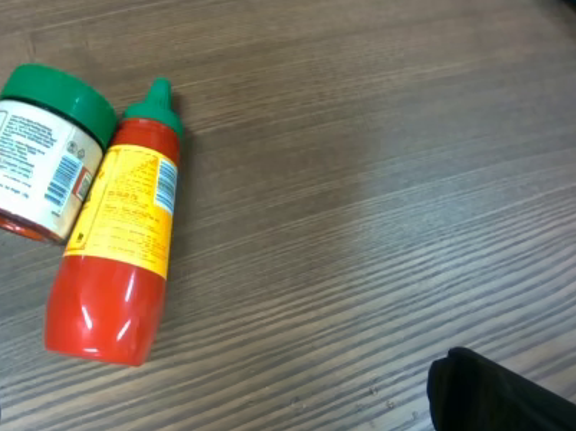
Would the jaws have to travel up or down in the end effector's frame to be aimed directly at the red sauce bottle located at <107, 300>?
down
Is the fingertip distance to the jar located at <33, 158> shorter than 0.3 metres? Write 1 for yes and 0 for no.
1
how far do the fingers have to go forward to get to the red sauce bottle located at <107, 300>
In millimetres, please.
~120 millimetres
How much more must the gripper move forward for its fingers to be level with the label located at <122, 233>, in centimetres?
~14.5 centimetres
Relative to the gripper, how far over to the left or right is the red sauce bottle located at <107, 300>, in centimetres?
5.7 centimetres to the left
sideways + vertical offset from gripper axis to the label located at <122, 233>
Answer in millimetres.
51 millimetres to the left, 48 millimetres down
